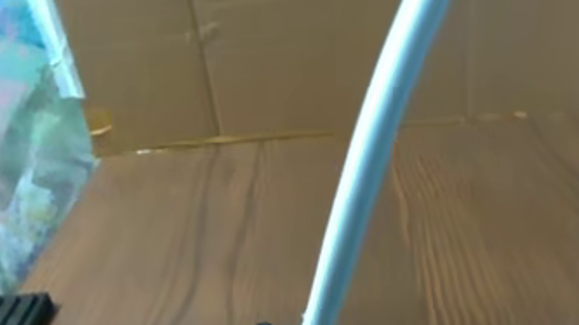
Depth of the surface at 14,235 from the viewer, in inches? 41 inches
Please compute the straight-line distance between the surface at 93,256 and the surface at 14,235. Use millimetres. 447 millimetres
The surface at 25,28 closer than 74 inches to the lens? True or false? True
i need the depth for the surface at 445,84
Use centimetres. 85 centimetres
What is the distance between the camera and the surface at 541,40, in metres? 0.81 metres
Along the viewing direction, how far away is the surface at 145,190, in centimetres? 82 centimetres
